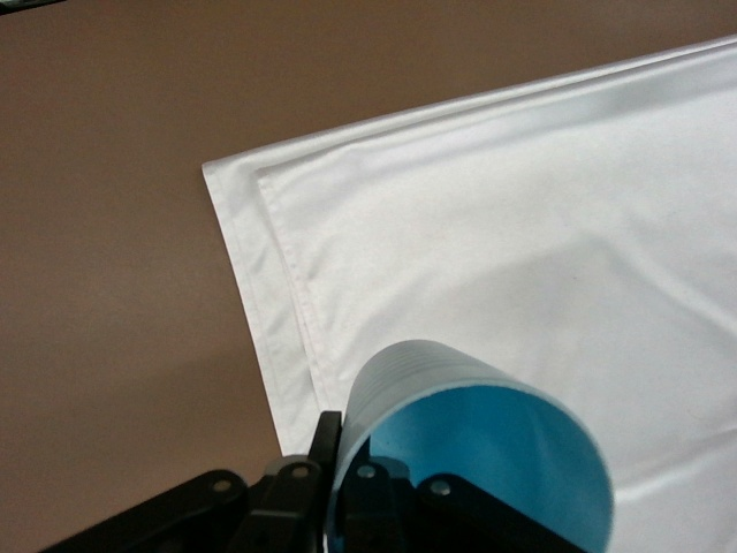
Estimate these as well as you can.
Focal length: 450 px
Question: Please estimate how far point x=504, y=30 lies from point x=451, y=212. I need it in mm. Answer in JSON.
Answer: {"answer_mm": 161}

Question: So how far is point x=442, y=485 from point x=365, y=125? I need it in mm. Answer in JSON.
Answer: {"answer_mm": 320}

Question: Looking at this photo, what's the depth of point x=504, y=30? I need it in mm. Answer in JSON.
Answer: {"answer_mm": 378}

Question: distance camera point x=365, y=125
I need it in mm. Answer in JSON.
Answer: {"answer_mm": 373}

